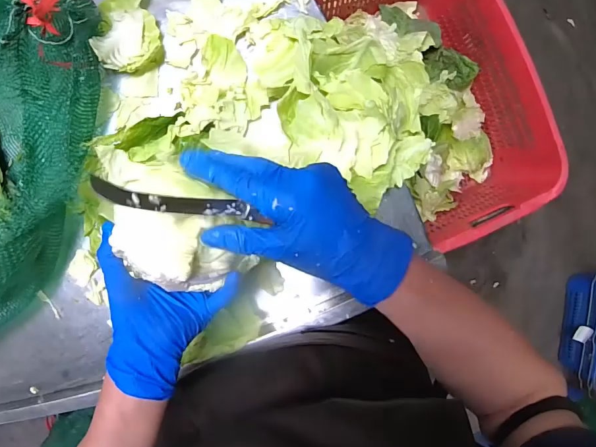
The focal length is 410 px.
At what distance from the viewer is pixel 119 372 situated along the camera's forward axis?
306mm

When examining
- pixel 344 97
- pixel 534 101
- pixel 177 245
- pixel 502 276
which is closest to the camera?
pixel 177 245

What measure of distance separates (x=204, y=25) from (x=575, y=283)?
1.82 m

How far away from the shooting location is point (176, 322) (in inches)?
13.34

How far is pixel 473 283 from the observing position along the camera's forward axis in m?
1.47

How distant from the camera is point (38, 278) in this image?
458mm

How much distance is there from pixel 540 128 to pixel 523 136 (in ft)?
0.22

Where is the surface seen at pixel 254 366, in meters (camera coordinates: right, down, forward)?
(-0.039, 0.140, 0.376)

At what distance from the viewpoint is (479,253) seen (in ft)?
4.98

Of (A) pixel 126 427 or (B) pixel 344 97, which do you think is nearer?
(A) pixel 126 427

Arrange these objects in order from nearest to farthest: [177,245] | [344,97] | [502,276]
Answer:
1. [177,245]
2. [344,97]
3. [502,276]

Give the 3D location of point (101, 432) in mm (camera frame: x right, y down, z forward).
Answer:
(-167, 193, 298)

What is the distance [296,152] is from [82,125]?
0.864 feet

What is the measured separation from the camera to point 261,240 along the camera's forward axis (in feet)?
0.96

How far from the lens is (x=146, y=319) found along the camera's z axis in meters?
0.33

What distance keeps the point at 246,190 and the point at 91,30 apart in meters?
0.37

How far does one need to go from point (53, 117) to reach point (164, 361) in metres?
0.31

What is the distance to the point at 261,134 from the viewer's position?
0.49 meters

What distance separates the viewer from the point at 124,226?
31.3 cm

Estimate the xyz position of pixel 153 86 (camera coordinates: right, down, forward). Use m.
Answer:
(-0.189, -0.180, 0.492)

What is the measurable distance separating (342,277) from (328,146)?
0.694 feet

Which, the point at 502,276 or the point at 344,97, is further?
the point at 502,276

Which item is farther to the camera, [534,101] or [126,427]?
[534,101]
